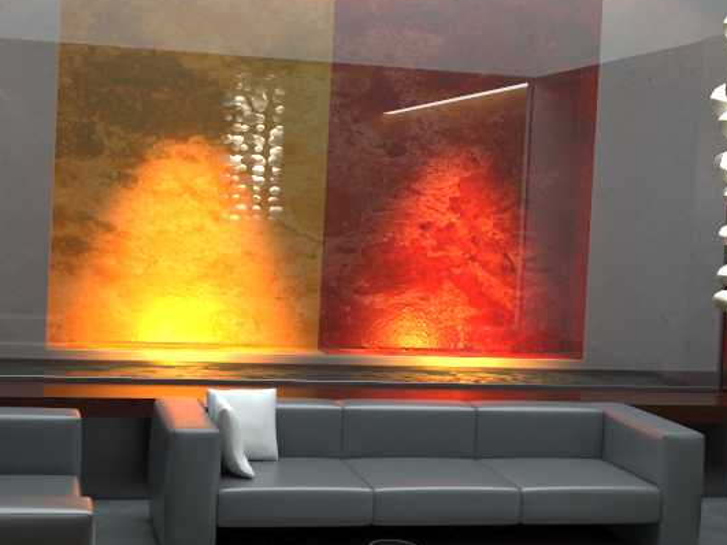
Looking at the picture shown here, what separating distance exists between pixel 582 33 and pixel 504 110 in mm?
732

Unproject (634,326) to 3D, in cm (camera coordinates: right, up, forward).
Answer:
(178, -35, 812)

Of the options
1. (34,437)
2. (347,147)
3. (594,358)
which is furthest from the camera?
(594,358)

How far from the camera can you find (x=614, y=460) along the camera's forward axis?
6.77 metres

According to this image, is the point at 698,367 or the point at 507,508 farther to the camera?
the point at 698,367

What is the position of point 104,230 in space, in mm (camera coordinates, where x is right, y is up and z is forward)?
(-1547, 249, 7190)

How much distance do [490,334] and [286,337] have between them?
1.34 metres

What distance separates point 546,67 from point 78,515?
4.80 metres

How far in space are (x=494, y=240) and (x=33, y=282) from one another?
2.89m

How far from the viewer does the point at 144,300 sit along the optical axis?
728 cm

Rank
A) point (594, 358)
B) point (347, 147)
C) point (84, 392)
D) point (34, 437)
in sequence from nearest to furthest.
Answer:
point (34, 437) → point (84, 392) → point (347, 147) → point (594, 358)

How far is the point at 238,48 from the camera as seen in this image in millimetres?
7316

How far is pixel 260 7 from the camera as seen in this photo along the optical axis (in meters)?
7.33

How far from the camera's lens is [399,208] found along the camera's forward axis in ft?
25.1

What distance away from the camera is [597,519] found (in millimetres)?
6177

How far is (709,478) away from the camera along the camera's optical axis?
7.80 metres

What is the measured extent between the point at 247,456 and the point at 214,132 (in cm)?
211

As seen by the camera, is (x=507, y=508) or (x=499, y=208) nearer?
(x=507, y=508)

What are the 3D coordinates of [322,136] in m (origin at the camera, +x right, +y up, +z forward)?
(-0.25, 0.84, 7.49)

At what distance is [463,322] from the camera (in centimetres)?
781

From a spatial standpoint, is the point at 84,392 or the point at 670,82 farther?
the point at 670,82

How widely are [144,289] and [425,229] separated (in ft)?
5.91

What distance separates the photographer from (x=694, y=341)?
8.24 metres
